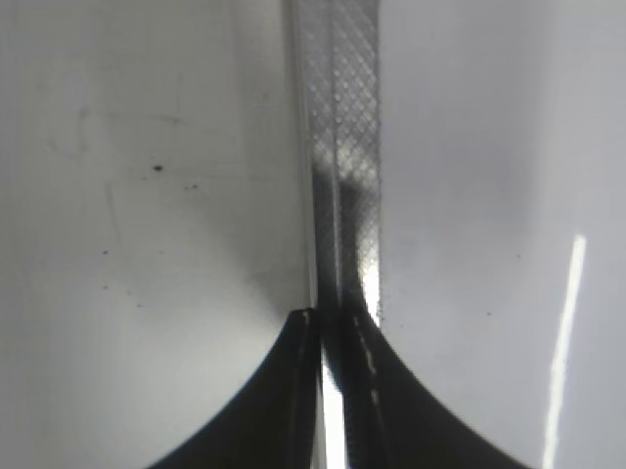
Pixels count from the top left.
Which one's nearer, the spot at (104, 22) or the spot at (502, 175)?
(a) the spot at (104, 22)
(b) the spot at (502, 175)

a

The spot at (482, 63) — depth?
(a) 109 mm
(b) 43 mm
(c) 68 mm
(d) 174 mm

a

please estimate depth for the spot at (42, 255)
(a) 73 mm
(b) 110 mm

b

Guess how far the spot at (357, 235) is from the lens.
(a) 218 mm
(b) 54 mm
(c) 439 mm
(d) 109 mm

d

